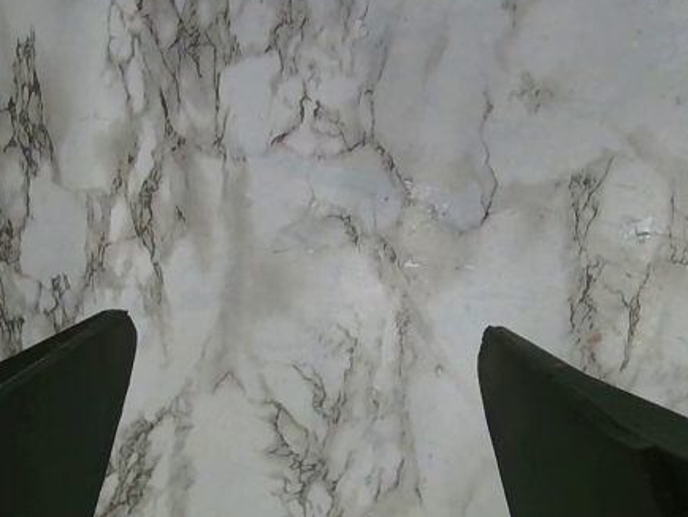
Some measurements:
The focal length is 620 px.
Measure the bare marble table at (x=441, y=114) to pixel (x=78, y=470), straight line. 20 cm
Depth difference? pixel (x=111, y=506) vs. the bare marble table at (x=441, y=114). 10 cm
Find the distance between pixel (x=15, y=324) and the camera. 34 cm
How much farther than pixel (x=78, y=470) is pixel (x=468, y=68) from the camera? 14 cm
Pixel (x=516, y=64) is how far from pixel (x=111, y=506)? 32 cm
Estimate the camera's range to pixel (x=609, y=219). 25 cm
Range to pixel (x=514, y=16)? 24 cm
